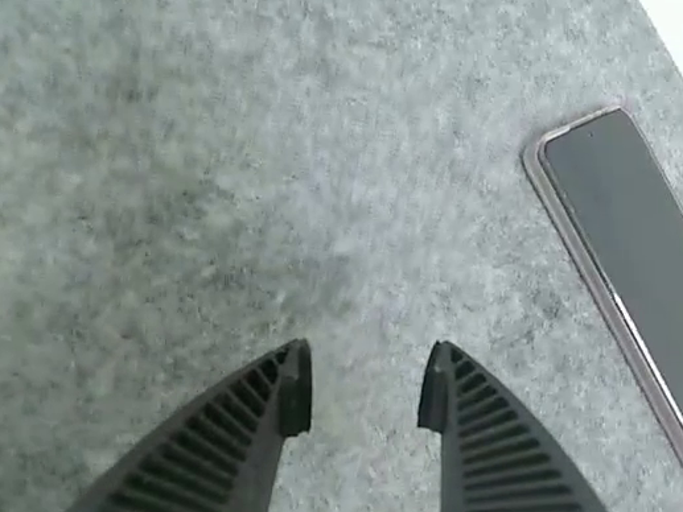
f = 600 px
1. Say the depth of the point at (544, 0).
12.6 in.
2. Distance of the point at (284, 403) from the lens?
4.7 in.
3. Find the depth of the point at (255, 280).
7.6 in.
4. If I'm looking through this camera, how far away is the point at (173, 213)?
7.3 in.
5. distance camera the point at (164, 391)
6.7 in.
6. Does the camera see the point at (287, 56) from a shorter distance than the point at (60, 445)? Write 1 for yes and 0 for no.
0
